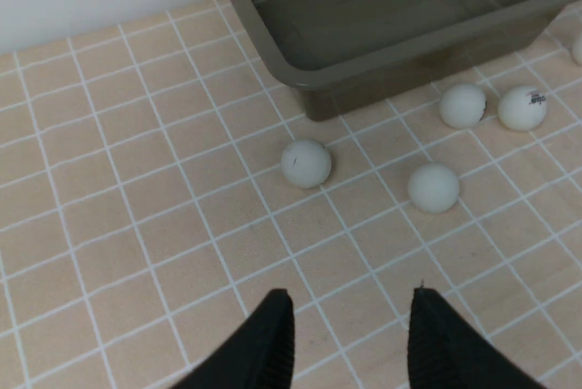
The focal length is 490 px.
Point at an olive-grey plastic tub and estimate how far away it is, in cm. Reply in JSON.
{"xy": [429, 37], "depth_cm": 36.6}
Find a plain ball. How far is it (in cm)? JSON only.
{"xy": [462, 102], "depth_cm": 40.8}
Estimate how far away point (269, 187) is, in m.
0.399
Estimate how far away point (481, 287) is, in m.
0.366
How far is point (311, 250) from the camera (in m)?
0.375
